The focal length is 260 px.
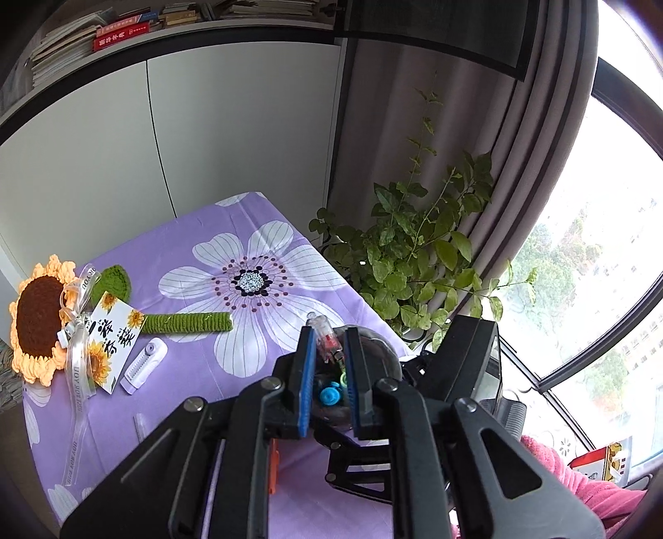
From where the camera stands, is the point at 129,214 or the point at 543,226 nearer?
the point at 129,214

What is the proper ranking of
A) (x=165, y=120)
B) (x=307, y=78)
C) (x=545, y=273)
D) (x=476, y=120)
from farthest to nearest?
(x=545, y=273) > (x=307, y=78) > (x=476, y=120) > (x=165, y=120)

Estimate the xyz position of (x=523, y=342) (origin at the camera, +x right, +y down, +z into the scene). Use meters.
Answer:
(0.896, 0.336, 0.912)

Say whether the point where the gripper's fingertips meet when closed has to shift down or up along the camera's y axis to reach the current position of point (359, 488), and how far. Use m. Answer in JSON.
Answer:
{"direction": "down", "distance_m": 0.112}

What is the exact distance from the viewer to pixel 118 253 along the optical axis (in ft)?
1.064

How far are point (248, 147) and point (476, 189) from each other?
0.595 meters

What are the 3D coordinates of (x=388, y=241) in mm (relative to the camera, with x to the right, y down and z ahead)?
(115, -62, 515)

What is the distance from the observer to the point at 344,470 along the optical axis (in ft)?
0.455

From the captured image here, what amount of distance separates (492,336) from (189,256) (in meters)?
0.386

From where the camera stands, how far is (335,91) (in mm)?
630

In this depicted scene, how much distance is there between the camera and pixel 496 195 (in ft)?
1.647

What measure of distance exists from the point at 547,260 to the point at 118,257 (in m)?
1.270

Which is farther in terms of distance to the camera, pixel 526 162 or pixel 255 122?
pixel 255 122

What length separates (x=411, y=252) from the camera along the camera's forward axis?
557mm

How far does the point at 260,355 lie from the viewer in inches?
10.35

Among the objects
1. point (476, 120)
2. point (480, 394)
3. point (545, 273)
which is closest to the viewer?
point (480, 394)

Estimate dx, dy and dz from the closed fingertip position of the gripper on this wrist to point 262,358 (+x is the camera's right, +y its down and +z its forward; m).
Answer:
(-0.077, 0.061, 0.131)

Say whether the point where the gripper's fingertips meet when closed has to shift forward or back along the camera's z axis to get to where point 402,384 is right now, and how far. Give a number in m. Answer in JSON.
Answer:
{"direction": "back", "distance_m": 0.055}

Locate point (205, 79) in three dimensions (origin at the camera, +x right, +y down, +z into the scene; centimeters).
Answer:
(-28.6, -42.8, 39.5)

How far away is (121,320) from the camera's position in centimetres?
22.4

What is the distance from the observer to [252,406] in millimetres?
63

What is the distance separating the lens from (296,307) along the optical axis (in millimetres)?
311

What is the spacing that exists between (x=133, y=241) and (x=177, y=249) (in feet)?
0.356

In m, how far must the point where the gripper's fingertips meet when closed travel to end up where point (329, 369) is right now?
0.038

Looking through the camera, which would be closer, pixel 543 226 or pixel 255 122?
pixel 255 122

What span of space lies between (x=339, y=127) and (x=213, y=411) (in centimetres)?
88.0

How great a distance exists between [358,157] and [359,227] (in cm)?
26.6
